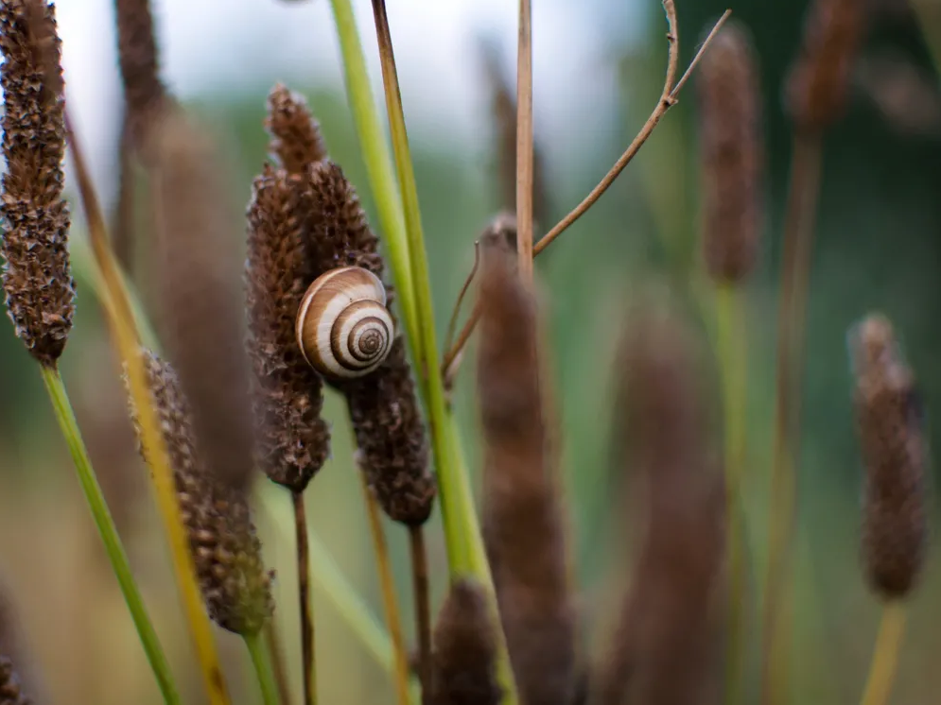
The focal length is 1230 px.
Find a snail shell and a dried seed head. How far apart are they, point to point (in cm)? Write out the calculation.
Snail shell: pixel (346, 323), depth ≈ 17.4 cm
Dried seed head: pixel (35, 171), depth ≈ 17.7 cm
Offset in the image plane ≈ 5.0 cm
Depth offset = 17.7 − 17.4 = 0.3 cm
Total distance = √(offset in the image plane² + depth offset²) = √(5.0² + 0.3²) = 5.0 cm
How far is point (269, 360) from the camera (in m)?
0.17
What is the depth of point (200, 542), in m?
0.17
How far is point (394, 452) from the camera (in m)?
0.18
